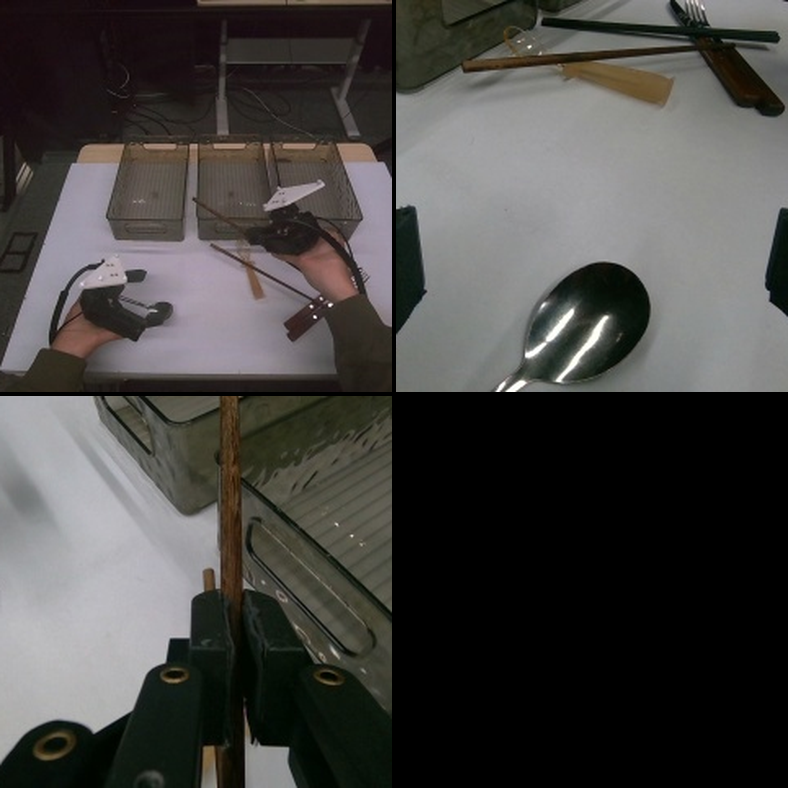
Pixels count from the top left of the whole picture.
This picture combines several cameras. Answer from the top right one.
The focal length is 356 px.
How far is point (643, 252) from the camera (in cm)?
17.2
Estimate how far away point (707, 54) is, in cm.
31.5
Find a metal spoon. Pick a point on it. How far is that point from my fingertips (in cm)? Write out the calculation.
Where the fingertips would meet: pixel (592, 219), depth ≈ 11.4 cm
Metal spoon: pixel (584, 321), depth ≈ 13.5 cm
Forward = object depth - fingertip depth = 13.5 - 11.4 = 2.1 cm
Right of the fingertips ≈ -0.1 cm
Down from the fingertips ≈ 4.0 cm
Distance = sqrt(forward^2 + right^2 + down^2) = sqrt(2.1^2 + (-0.1)^2 + 4.0^2) = 4.5 cm
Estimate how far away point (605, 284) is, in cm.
14.1
